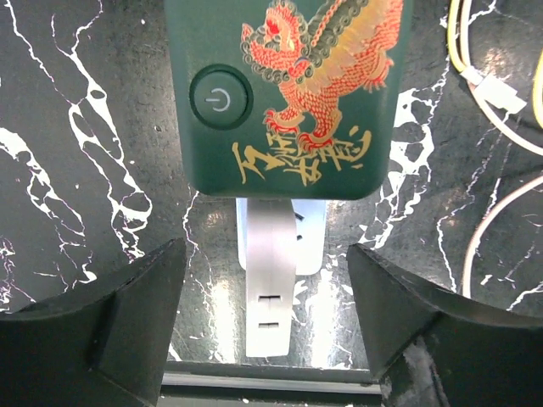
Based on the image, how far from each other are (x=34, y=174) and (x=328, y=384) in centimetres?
25.8

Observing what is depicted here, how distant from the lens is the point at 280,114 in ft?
0.265

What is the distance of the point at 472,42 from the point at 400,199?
3.18 inches

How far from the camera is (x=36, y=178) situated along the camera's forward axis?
0.191 meters

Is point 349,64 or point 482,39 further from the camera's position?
point 482,39

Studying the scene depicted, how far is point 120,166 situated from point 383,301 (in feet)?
0.502

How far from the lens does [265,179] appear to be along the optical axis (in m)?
0.089

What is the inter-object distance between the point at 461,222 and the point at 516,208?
0.029 meters

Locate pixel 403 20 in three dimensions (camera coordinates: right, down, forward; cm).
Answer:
(2.8, -4.0, 7.1)

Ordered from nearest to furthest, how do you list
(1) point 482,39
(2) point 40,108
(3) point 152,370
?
(3) point 152,370
(1) point 482,39
(2) point 40,108

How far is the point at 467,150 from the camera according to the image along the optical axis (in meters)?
0.168

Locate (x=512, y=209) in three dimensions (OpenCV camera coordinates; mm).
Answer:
(133, 1, 182)

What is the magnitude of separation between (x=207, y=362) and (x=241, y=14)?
0.250m

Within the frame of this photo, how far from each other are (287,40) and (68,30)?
0.446ft

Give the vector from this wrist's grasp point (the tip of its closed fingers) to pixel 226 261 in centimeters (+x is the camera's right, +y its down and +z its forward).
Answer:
(-2.7, 1.6, 6.0)

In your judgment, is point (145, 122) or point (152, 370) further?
point (145, 122)

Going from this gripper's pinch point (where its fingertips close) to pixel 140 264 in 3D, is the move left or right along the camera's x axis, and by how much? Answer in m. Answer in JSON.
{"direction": "left", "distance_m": 0.042}

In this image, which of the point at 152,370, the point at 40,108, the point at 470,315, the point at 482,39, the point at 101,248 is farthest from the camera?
the point at 101,248

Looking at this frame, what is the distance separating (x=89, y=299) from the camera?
7.9 cm

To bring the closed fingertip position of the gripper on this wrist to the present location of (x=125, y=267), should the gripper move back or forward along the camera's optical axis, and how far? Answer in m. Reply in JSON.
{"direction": "back", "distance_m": 0.041}

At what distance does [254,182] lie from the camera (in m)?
0.089

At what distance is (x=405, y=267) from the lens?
8.03 inches

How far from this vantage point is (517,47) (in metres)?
0.146

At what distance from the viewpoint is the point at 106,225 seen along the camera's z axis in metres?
0.203

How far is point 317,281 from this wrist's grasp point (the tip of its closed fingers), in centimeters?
7.6

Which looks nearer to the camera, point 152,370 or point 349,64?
point 349,64

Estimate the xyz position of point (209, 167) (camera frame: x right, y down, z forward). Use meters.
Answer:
(-0.017, -0.010, 0.088)
